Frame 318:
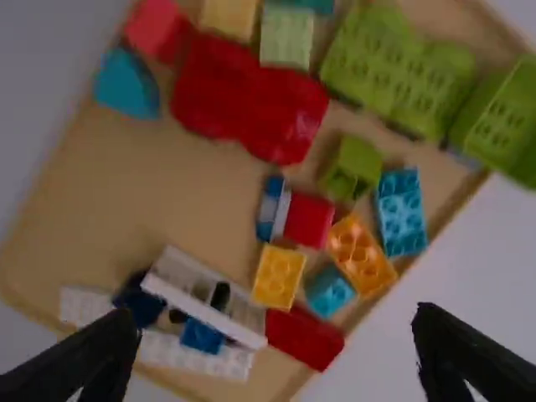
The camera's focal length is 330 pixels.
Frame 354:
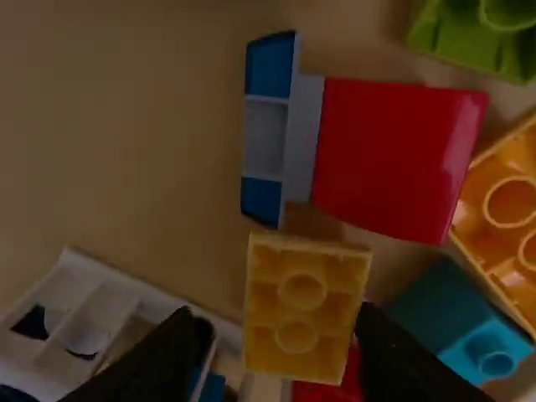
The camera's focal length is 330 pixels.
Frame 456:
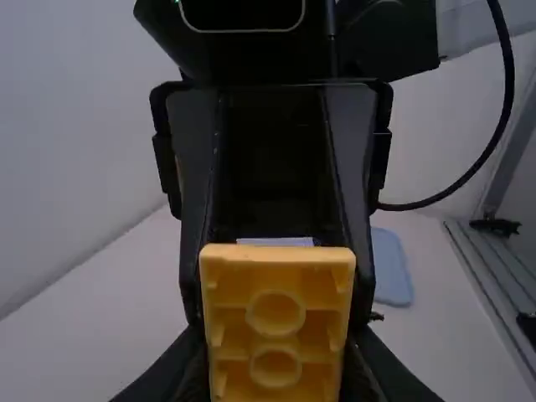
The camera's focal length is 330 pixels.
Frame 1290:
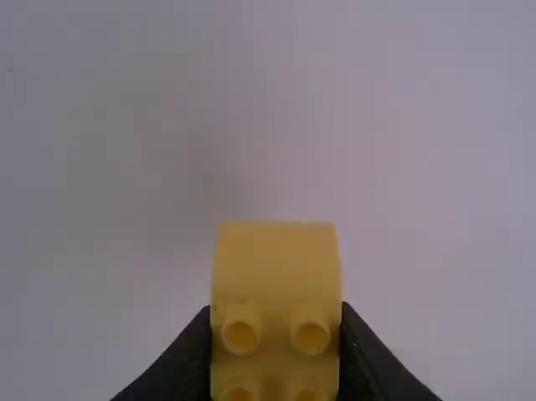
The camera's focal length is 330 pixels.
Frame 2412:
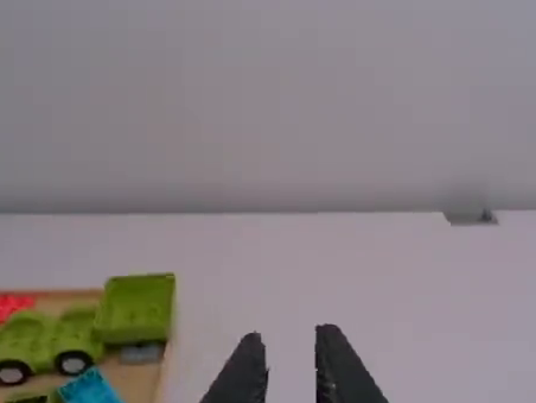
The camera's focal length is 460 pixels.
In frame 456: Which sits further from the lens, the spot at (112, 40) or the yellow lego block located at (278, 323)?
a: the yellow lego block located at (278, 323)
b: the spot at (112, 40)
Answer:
b
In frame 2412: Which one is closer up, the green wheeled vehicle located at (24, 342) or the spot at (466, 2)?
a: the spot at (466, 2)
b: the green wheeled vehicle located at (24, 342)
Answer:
b
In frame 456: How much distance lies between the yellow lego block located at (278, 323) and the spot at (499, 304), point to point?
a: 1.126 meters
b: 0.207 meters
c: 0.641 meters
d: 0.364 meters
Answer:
c
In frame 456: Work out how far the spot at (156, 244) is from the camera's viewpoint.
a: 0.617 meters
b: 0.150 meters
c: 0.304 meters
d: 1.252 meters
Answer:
a
